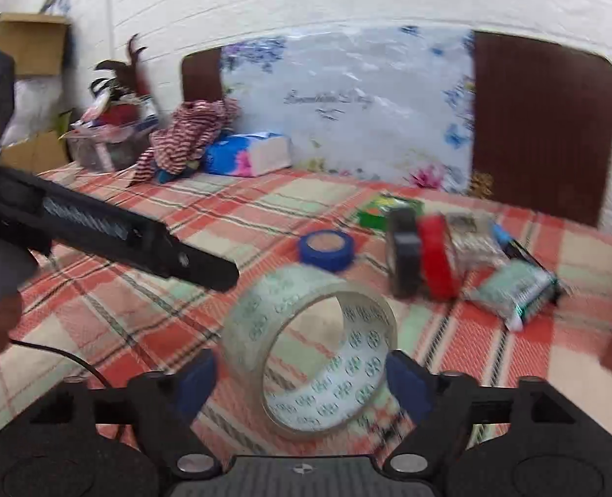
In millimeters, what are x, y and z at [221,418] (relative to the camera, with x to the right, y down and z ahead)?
(-51, 102, 198)

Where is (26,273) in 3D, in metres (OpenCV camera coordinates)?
(-0.129, 0.010, 0.131)

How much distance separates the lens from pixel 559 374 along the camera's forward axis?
0.649 feet

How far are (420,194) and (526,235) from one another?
0.166m

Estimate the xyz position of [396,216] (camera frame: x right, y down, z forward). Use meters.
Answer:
(0.073, -0.027, 0.291)

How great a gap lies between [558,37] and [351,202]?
0.375 meters

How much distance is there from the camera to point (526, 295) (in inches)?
9.46

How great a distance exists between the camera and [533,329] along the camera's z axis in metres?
0.241

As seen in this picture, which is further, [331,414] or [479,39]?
[479,39]

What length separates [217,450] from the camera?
17.8cm

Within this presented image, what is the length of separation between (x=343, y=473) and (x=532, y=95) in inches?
19.32

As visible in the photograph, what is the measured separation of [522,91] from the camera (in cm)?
38.0

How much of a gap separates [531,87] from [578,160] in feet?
0.368

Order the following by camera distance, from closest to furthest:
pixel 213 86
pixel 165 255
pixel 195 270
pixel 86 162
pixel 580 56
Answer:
pixel 165 255 < pixel 195 270 < pixel 580 56 < pixel 213 86 < pixel 86 162

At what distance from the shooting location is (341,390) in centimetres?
19.2

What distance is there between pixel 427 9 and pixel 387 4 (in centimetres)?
6.2

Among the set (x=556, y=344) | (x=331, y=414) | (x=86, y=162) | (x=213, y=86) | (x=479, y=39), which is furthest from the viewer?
(x=86, y=162)

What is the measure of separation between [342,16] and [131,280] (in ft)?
1.618

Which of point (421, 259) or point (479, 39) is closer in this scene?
point (421, 259)

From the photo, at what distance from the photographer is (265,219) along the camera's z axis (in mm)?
444

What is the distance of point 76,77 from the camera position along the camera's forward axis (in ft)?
3.565

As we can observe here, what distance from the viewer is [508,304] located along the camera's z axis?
0.245 meters

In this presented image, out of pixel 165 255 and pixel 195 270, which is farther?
pixel 195 270
